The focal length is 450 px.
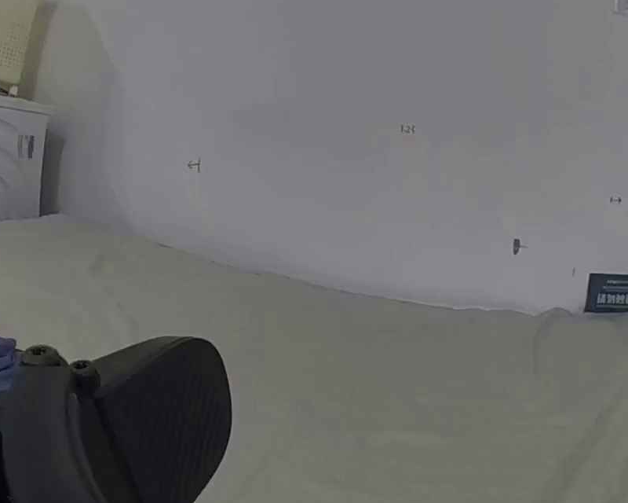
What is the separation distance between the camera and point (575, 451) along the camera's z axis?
489 mm

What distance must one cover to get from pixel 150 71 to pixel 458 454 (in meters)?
1.413

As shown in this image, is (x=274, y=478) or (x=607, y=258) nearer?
(x=274, y=478)

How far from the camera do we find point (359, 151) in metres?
1.216

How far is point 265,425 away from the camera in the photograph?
22.55 inches

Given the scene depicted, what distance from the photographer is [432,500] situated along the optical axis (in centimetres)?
44.3

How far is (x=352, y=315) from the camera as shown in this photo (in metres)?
1.016

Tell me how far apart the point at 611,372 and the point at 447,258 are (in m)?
0.573

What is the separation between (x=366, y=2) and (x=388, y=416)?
3.532 feet

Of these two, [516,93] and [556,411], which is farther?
[516,93]

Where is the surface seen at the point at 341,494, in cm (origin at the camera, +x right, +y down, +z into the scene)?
(0.9, 26.4, 45.8)

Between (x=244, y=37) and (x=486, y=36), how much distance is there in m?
0.738

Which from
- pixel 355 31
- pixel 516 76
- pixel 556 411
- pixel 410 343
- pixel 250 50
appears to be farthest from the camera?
pixel 250 50

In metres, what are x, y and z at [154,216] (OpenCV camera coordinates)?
(-0.532, -0.086, 1.464)

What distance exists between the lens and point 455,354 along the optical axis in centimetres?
83.2

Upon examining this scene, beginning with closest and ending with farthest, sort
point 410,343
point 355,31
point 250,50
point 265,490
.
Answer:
point 265,490, point 410,343, point 355,31, point 250,50

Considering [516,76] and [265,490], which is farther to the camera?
[516,76]

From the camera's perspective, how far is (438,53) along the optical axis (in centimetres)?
110.3

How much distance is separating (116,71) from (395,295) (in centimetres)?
120.0

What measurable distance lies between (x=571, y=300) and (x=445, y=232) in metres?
0.408

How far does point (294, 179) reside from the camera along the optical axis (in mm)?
1287

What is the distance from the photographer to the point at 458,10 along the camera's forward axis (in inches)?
41.78

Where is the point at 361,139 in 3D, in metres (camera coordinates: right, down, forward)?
(0.127, -0.306, 1.209)
